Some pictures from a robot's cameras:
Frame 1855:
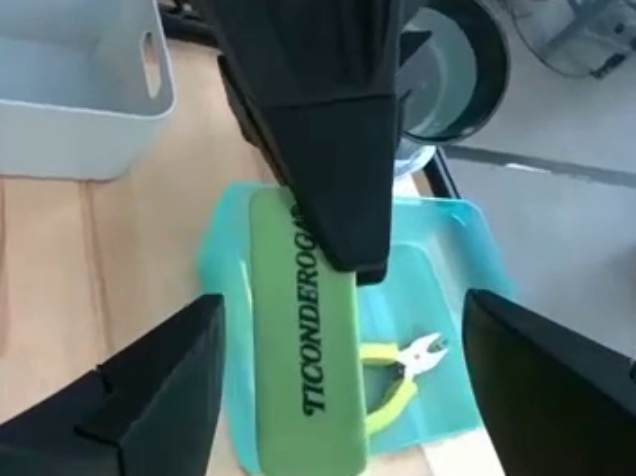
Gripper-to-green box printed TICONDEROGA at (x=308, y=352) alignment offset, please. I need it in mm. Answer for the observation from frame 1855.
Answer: left by 9 millimetres, then down by 8 millimetres
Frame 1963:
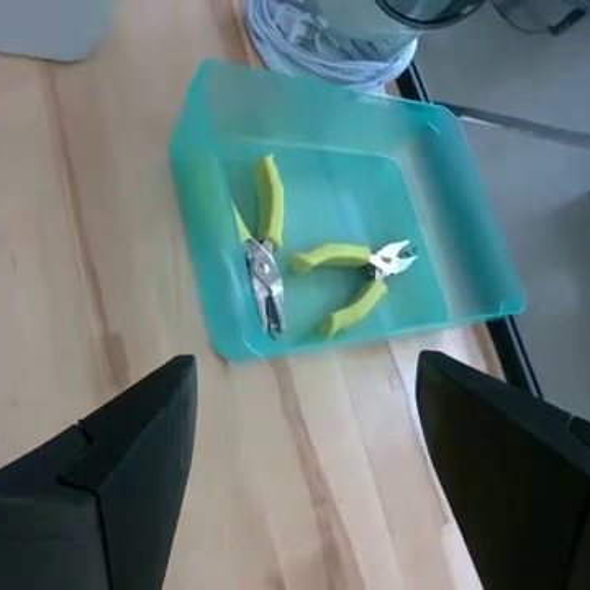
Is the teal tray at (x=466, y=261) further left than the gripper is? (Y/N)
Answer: N
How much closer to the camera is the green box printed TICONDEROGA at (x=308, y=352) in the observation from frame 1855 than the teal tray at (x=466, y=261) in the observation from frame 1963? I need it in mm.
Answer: 347 millimetres
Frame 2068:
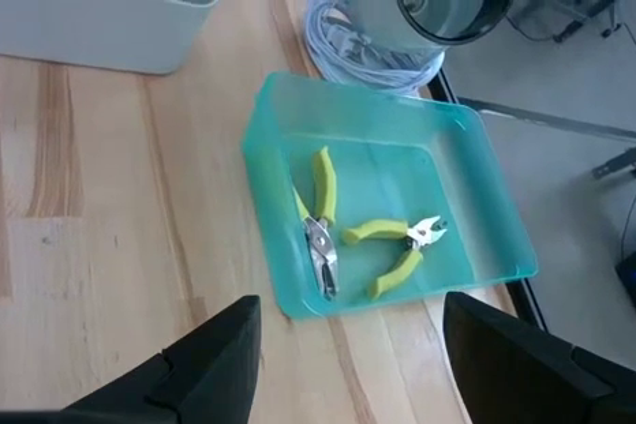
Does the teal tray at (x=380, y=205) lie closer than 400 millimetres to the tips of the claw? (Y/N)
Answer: Y
